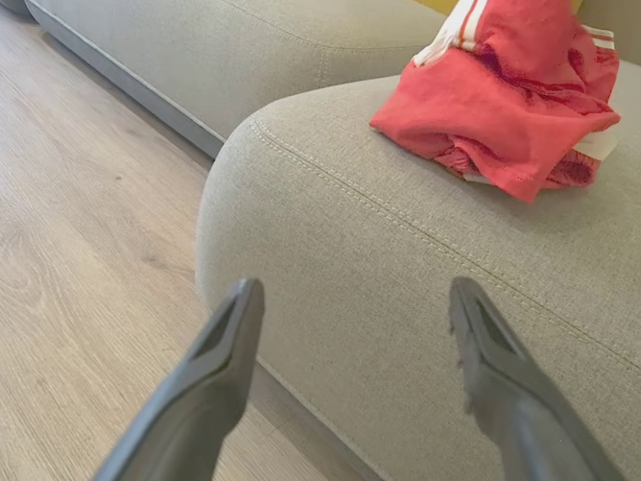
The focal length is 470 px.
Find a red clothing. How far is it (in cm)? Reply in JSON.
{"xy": [515, 112], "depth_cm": 32.0}
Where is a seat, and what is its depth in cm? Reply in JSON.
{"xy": [525, 307], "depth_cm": 31.1}
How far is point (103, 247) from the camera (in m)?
0.732
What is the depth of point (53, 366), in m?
0.556
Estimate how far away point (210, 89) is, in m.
0.830
